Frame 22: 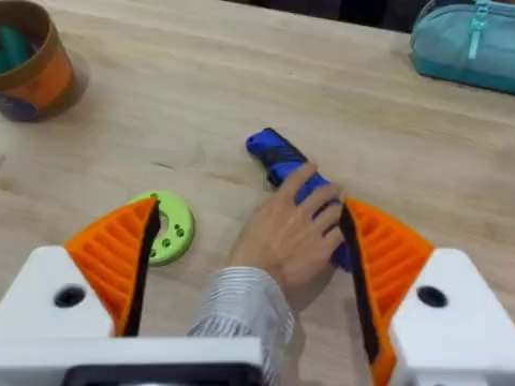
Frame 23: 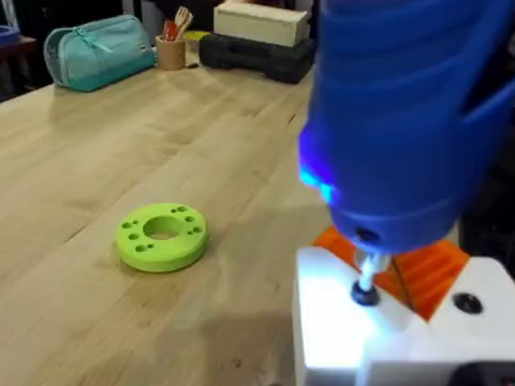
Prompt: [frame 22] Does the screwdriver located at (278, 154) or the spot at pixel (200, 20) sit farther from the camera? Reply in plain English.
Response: The spot at pixel (200, 20) is further away.

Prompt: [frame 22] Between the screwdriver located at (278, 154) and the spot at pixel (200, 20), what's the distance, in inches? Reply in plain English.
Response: Just about 10 inches.

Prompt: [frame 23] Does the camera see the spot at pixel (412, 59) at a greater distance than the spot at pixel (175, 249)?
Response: no

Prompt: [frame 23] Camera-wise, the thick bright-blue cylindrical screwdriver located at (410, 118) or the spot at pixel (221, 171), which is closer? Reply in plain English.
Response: The thick bright-blue cylindrical screwdriver located at (410, 118) sits closer.

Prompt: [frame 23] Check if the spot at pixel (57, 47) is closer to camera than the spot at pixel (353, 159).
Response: no

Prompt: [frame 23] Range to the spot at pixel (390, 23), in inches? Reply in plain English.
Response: Approximately 3 inches.

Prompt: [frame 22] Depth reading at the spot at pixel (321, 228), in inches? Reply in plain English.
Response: Estimated at 16 inches.

